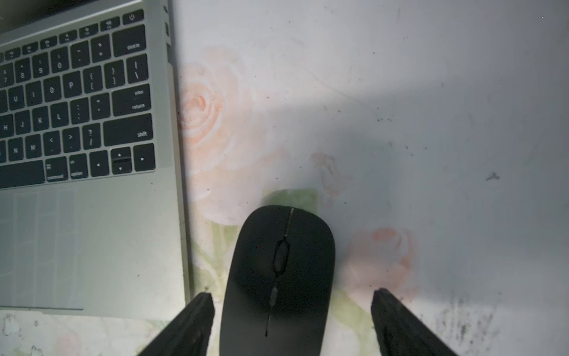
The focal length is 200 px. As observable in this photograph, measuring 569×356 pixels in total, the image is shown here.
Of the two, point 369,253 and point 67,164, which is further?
point 67,164

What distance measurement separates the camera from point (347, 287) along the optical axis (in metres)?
0.12

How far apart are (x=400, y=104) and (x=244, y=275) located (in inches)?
4.88

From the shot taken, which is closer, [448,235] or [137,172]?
[448,235]

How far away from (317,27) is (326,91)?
0.04m

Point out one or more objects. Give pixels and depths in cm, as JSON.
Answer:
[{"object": "mouse", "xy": [279, 262], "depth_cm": 10.6}]

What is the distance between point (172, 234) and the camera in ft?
0.45

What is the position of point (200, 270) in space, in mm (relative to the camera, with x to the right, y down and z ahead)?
(-59, 56, 138)

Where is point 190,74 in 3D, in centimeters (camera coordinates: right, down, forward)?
(-6.7, -7.1, 13.9)

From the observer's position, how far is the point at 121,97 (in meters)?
0.14

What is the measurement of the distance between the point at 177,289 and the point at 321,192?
0.11 meters

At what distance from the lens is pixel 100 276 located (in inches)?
5.97

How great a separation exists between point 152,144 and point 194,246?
0.234 ft

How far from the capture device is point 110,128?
0.475 feet

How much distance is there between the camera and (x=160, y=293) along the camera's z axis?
5.48 inches

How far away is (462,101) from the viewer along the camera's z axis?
0.349ft

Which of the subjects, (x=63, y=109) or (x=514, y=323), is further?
(x=63, y=109)

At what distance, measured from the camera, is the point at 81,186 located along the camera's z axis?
0.15 meters
